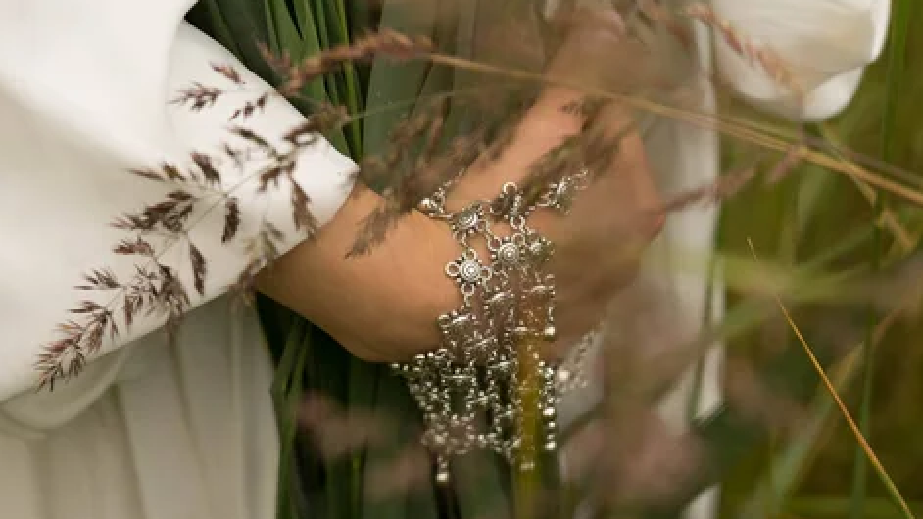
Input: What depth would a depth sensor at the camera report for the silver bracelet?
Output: 661 mm
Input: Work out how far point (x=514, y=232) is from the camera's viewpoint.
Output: 665 mm
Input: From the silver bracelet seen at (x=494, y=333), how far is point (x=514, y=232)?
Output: 39 mm
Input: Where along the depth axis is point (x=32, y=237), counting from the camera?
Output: 622 mm
